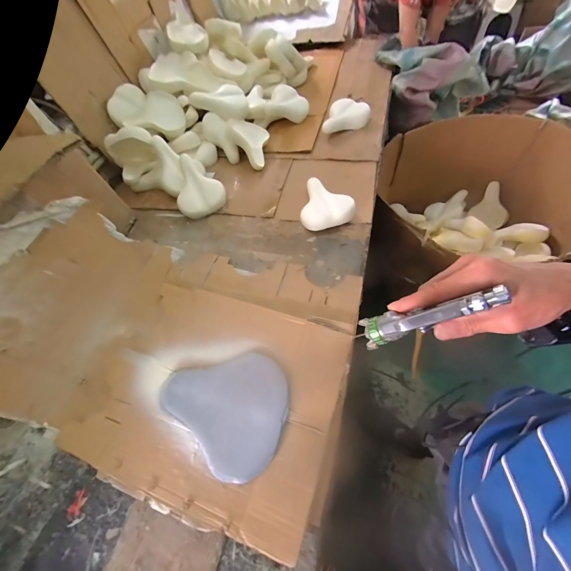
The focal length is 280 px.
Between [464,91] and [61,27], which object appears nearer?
[61,27]

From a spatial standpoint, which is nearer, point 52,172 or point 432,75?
point 52,172

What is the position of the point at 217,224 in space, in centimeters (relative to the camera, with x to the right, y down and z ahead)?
(-26.7, -23.9, 109.8)

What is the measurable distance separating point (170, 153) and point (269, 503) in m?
1.27

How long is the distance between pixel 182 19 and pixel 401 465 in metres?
2.71

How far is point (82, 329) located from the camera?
0.79 metres

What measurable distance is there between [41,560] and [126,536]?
17.4 centimetres

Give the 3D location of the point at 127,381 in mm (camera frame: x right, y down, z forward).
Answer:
(-419, 255, 742)

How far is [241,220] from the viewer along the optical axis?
111.2 cm

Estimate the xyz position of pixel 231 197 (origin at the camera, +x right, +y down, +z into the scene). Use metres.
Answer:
(-0.236, -0.386, 1.226)

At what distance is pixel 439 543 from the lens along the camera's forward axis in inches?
18.64

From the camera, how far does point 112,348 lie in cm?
82.1

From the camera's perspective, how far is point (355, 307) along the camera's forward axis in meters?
0.78

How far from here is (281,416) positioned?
64.8 centimetres

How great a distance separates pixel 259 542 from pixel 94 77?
181.1 centimetres

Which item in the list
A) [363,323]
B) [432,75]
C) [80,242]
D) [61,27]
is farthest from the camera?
[432,75]

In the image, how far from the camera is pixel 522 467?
331mm

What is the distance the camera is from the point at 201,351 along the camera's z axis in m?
0.76

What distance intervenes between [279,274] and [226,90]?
3.238ft

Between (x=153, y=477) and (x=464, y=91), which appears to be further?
(x=464, y=91)

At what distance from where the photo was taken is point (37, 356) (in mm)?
721

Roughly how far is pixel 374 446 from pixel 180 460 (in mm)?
894

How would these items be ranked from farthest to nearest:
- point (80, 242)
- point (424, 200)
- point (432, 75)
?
1. point (424, 200)
2. point (432, 75)
3. point (80, 242)
